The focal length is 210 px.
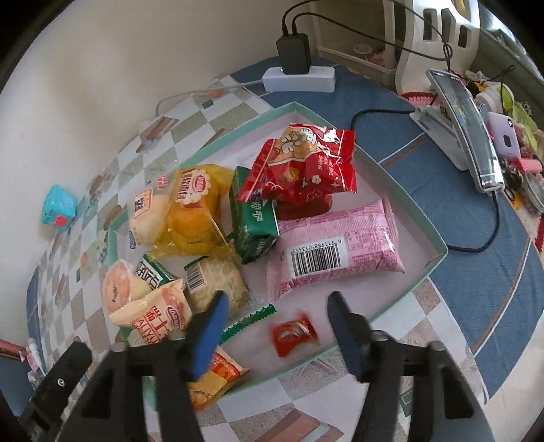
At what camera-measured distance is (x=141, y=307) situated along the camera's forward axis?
0.118m

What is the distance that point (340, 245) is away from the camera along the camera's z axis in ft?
0.436

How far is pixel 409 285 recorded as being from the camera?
0.141 metres

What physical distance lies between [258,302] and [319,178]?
99 millimetres

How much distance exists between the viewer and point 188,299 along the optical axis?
0.524 feet

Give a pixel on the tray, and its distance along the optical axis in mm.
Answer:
[416, 229], 147 mm

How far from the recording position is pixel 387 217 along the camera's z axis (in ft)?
0.460

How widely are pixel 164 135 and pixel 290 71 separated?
24.2cm

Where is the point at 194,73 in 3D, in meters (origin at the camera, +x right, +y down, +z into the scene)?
(-0.171, -0.351, 0.311)

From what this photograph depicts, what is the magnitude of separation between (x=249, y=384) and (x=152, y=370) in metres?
0.090

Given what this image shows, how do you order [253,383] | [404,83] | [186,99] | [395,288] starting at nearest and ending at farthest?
1. [253,383]
2. [395,288]
3. [404,83]
4. [186,99]

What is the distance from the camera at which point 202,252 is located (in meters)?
0.156

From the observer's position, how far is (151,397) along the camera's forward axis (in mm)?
129

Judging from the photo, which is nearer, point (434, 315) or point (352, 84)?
point (434, 315)

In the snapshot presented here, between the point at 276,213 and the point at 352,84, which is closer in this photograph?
the point at 276,213

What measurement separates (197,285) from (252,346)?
6.8cm

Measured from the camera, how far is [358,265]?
0.132m

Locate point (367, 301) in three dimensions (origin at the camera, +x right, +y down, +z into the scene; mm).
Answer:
(72, 48, 149)
